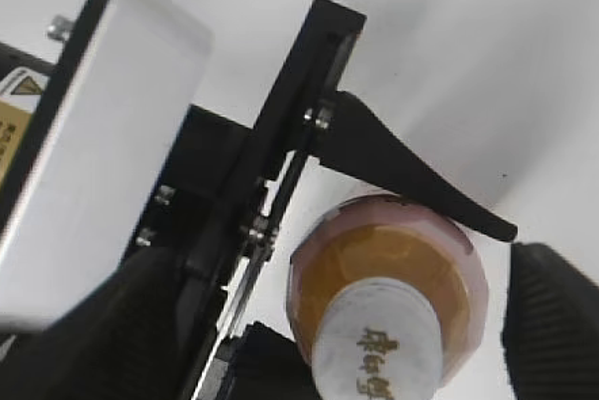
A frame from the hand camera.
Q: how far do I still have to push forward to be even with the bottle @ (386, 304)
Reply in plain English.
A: The forward distance from the fingertips along the tool axis to the bottle @ (386, 304) is 2.1 cm.
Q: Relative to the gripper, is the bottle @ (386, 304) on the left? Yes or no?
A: no
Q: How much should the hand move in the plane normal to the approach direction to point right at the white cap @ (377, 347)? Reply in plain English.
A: To line the gripper up with the white cap @ (377, 347) in its own frame, it should move 0.8 cm right and 2.5 cm down.
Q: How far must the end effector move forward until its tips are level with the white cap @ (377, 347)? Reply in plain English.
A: The forward offset of the white cap @ (377, 347) from the gripper's fingertips along the gripper's axis is 1.5 cm.
